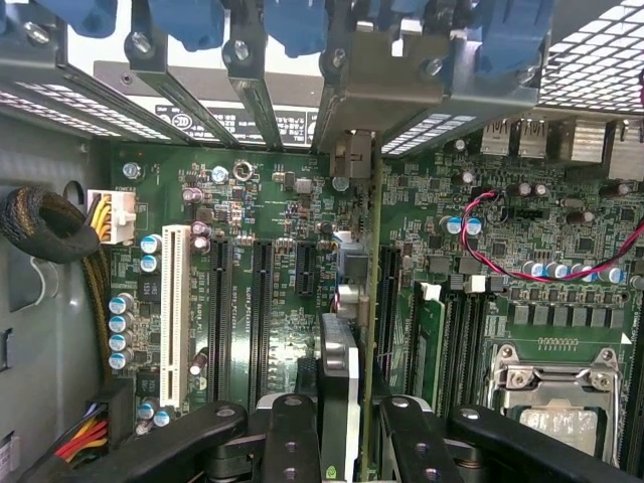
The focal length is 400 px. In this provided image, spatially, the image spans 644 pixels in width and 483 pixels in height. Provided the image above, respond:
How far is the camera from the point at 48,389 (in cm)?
16.2

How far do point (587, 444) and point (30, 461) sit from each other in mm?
262

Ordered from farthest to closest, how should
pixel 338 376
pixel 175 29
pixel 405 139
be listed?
pixel 405 139 → pixel 338 376 → pixel 175 29

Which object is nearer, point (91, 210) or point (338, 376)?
point (338, 376)

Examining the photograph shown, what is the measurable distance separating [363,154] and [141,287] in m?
0.13

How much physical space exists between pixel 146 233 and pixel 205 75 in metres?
0.12

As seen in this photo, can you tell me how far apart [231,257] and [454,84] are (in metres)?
0.14

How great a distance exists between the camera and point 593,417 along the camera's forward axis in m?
0.21

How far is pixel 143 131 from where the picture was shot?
0.16 meters

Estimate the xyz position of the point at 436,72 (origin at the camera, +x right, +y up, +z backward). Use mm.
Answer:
(25, 37, -85)

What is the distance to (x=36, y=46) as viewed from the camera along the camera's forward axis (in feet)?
0.26

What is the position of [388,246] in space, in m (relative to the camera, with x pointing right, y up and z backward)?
(0.034, 0.000, -0.199)

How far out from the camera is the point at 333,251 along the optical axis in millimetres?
198

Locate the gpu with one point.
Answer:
[354,333]

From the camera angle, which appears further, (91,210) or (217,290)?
(217,290)

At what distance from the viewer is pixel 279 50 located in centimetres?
8.3

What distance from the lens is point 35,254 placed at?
13.1 cm

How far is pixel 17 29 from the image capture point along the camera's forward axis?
0.08 metres

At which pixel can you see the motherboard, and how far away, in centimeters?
[252,231], 19.5 centimeters
